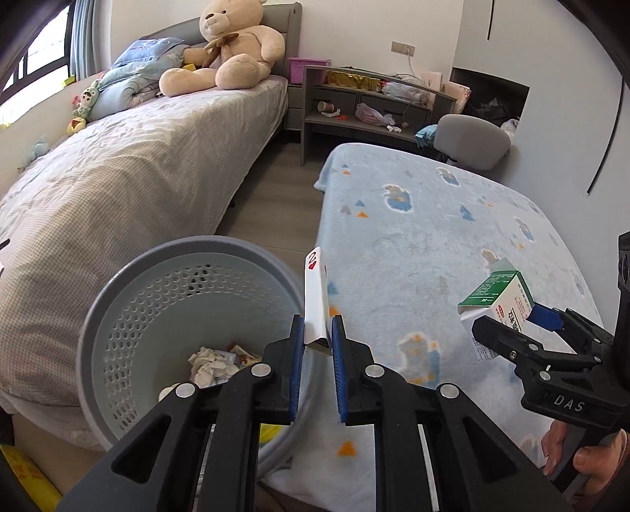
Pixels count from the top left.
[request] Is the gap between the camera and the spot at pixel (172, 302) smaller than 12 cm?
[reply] no
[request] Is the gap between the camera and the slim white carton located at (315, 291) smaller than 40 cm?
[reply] yes
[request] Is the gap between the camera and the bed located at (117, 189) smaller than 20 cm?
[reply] no
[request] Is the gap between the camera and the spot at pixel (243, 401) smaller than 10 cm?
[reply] yes
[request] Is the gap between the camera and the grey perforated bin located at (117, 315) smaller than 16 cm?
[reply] no
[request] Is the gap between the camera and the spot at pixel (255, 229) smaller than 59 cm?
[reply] no
